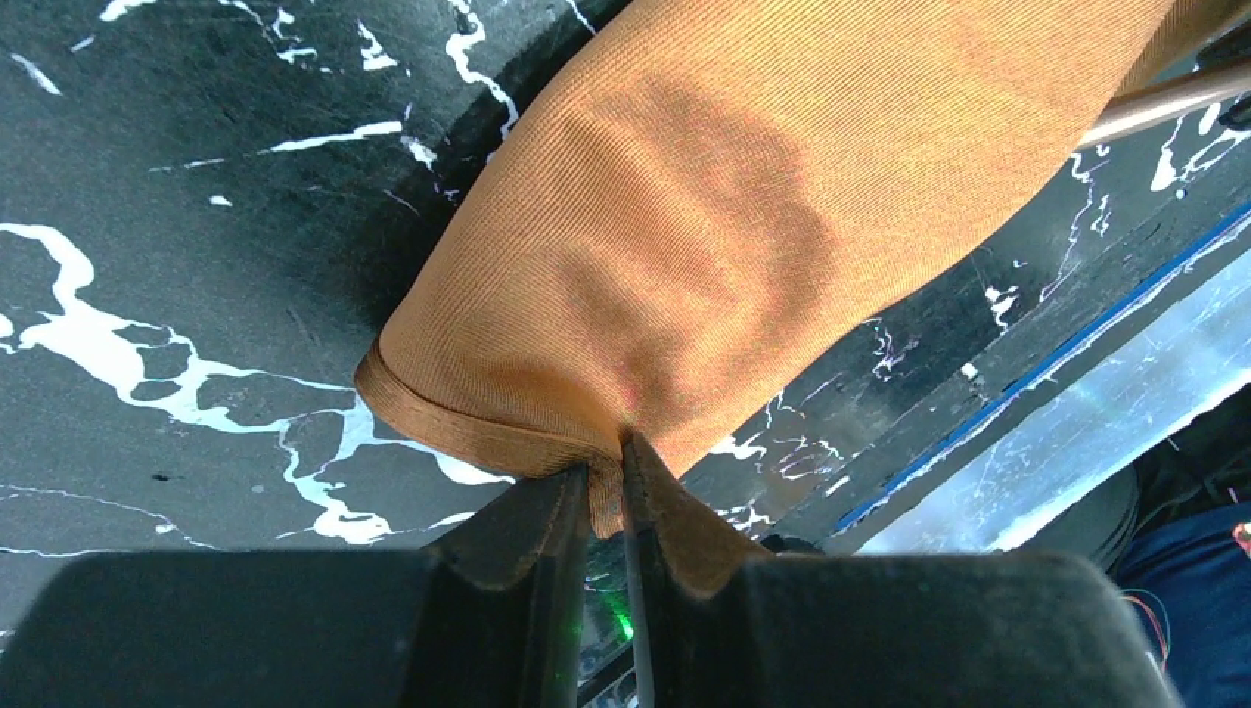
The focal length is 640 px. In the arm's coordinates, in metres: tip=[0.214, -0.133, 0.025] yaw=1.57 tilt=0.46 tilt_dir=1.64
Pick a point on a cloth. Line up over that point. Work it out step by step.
Cloth: pixel (770, 154)
Spot straight below the gripper: (583, 400)
Offset right in the image ≈ 0.028 m
Offset up in the image ≈ 0.069 m
Image right, in the arm's axes = (cos(yaw), sin(yaw)) = (cos(1.57), sin(1.57)) = (0.001, 1.000)
Image up, in the arm's axes = (-sin(yaw), cos(yaw)) = (-1.000, 0.001)
Move = offset right × image right + offset up × image up = 0.028 × (0.001, 1.000) + 0.069 × (-1.000, 0.001) = (-0.069, 0.028) m
New position = tip + move = (0.214, -0.133) + (-0.069, 0.028) = (0.145, -0.105) m
Distance to move = √((-0.069)² + 0.028²) = 0.074 m
Lined up before moving (within 0.02 m)? 0.074 ≥ 0.02, so no
